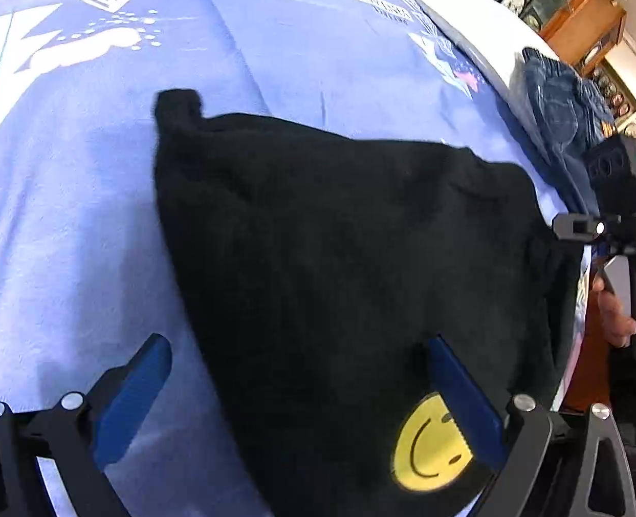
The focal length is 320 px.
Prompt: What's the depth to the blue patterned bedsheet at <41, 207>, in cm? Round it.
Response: 11 centimetres

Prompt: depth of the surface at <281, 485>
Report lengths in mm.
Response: 98 millimetres

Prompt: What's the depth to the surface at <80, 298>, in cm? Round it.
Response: 10 centimetres

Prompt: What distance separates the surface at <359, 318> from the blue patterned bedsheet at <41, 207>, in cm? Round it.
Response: 16 centimetres

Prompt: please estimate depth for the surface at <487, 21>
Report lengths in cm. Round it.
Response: 46 centimetres

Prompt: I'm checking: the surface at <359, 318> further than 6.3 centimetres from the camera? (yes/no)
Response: yes

